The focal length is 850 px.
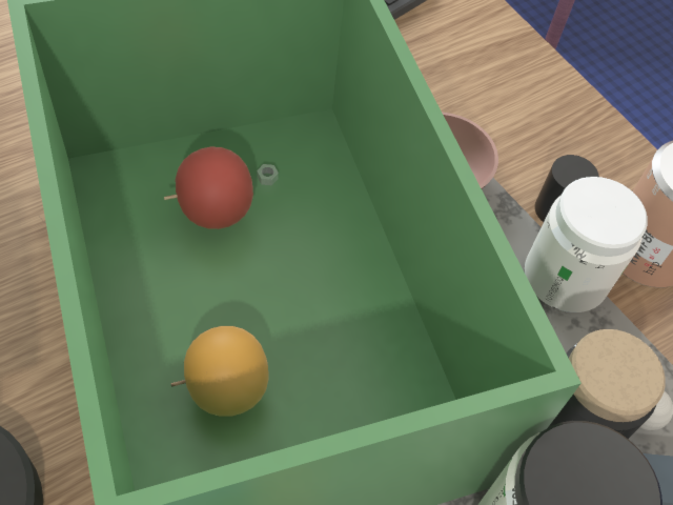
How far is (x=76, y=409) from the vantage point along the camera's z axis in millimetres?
608

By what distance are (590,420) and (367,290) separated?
21.2 centimetres

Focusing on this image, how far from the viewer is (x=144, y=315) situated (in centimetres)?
65.0

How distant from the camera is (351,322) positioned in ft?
2.17

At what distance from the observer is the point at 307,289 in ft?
2.21

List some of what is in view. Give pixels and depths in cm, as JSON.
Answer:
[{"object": "jar", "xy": [585, 244], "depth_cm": 61.1}, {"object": "nut", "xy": [267, 169], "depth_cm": 73.2}]

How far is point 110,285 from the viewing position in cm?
66.2

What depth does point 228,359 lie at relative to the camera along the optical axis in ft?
1.86

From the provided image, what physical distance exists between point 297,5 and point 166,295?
0.25 metres

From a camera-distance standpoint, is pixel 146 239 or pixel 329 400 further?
pixel 146 239

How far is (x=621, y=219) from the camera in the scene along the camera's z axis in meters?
0.62

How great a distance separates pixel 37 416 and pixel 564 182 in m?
0.45

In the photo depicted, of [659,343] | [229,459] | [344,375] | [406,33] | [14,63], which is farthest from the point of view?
[406,33]

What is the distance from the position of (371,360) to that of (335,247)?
0.10m

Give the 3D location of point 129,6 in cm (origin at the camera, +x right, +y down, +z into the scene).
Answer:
(-15.1, -18.0, 61.8)

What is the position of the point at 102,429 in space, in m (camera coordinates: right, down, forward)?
(-0.118, 0.089, 0.426)

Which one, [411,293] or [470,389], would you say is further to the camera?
[411,293]

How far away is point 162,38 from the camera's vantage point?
0.65 meters
